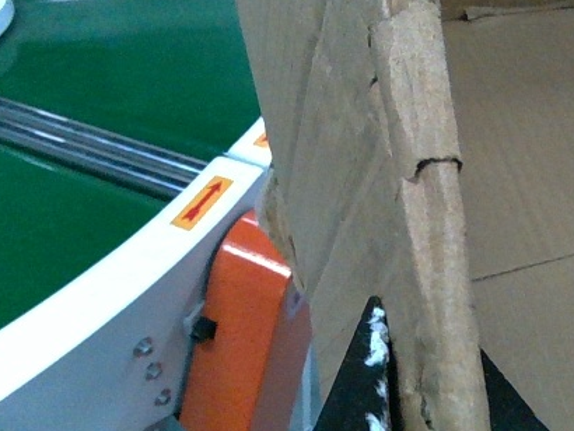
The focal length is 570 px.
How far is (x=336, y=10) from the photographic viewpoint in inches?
4.15

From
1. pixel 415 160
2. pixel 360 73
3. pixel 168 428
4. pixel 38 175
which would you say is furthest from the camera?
pixel 38 175

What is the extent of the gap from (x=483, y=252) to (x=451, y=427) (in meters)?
0.21

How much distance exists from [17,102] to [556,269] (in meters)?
0.75

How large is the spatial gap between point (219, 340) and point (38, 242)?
8.81 inches

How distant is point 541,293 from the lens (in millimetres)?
253

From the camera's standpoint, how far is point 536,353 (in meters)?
0.24

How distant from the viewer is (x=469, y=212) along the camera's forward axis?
0.882ft

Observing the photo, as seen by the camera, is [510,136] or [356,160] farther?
[510,136]

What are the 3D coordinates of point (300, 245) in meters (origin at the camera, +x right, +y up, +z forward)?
(0.005, -0.010, 0.192)

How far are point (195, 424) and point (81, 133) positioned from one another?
393mm

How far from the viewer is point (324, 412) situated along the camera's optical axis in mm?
68

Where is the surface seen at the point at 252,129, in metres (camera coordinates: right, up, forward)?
(-0.036, 0.094, 0.622)

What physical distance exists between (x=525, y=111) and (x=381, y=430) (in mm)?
274

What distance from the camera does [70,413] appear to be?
1.462 ft

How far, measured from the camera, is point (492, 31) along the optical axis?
12.36 inches

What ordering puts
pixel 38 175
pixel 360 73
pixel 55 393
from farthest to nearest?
pixel 38 175
pixel 55 393
pixel 360 73

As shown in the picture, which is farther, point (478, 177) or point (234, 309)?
point (234, 309)

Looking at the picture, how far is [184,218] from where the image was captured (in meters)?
0.51

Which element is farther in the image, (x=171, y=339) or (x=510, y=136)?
(x=171, y=339)

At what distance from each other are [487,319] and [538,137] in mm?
108

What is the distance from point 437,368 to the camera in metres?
0.07

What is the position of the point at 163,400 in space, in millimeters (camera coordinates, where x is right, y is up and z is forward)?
(-107, -163, 516)
